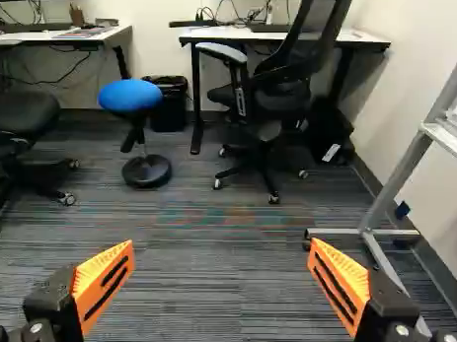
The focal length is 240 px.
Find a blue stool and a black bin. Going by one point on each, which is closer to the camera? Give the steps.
Blue stool: at (129, 99), depth ≈ 115.8 cm
Black bin: at (166, 116), depth ≈ 200.1 cm
Comparison: 115.8 < 200.1
Answer: blue stool
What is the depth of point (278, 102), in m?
1.175
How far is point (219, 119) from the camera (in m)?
2.245
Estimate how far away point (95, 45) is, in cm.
135.5
